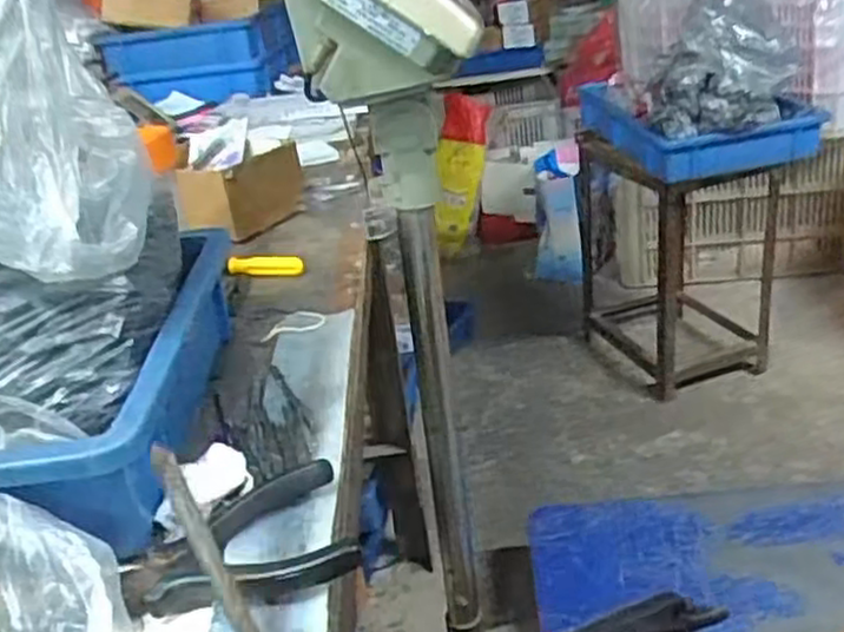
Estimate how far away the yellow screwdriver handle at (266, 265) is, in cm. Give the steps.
Edges: (227, 265), (305, 265)
Physical size ≈ 6.7 cm
Apparent size = 305 − 227 = 78 px
Focal length ≈ 850 px
Distance = focal length × physical size / apparent size = 850 × 6.7 / 78 = 73.0 cm
